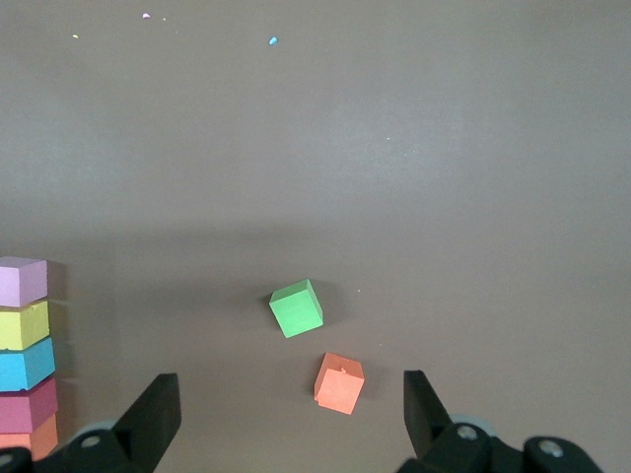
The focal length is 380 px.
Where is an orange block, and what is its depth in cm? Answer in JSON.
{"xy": [340, 376], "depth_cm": 57.1}
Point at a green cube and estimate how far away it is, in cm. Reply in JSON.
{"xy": [294, 304], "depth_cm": 55.4}
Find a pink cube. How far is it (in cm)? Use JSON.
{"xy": [23, 275], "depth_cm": 55.3}
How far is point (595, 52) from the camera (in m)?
0.56
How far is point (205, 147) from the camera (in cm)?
58.0
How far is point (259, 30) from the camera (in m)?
0.56
